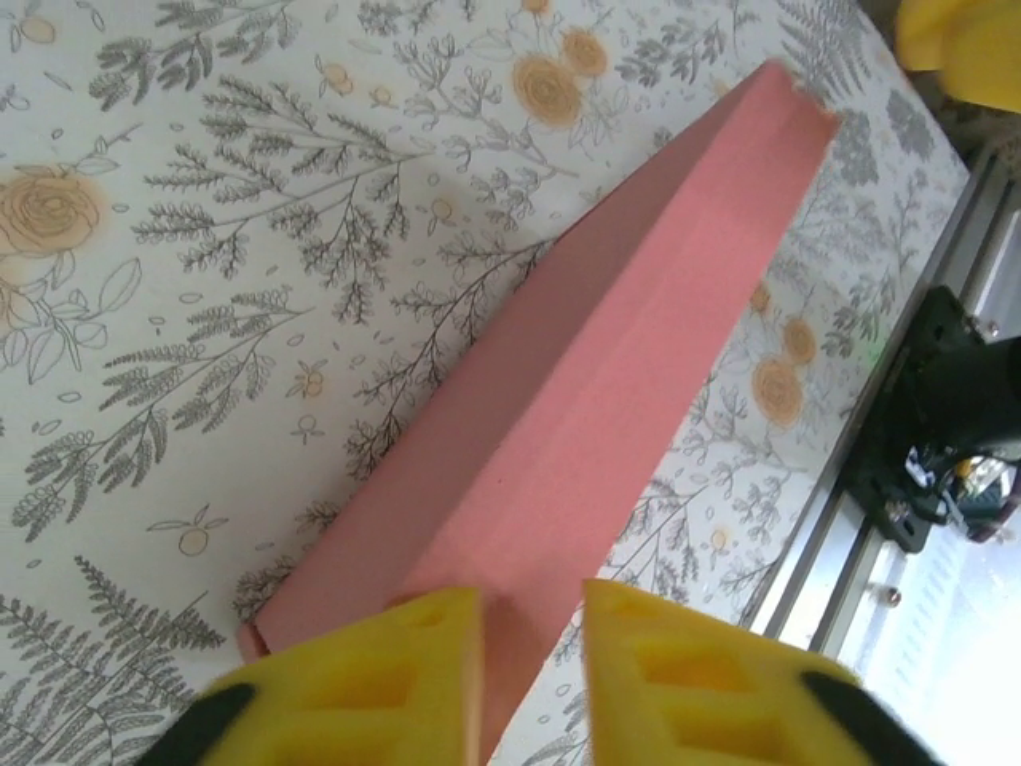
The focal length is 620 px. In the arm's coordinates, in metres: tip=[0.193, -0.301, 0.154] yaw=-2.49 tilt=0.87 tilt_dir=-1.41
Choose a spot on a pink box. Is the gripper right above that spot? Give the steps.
Pink box: pixel (504, 493)
Where the gripper would land: (500, 608)
Error right in the picture ≈ 0.002 m
Error up in the picture ≈ 0.019 m
Picture right, in the arm's axes = (cos(yaw), sin(yaw)) = (cos(-2.49), sin(-2.49)) = (-0.795, -0.606)
Picture up, in the arm's axes = (-sin(yaw), cos(yaw)) = (0.606, -0.795)
Move = error right × picture right + error up × picture up = 0.002 × (-0.795, -0.606) + 0.019 × (0.606, -0.795) = (0.010, -0.016) m
New position = tip + move = (0.193, -0.301) + (0.010, -0.016) = (0.203, -0.317) m
Length of the move = √(0.010² + (-0.016)²) = 0.019 m
Lined up (within 0.02 m)? 0.019 < 0.02, so yes
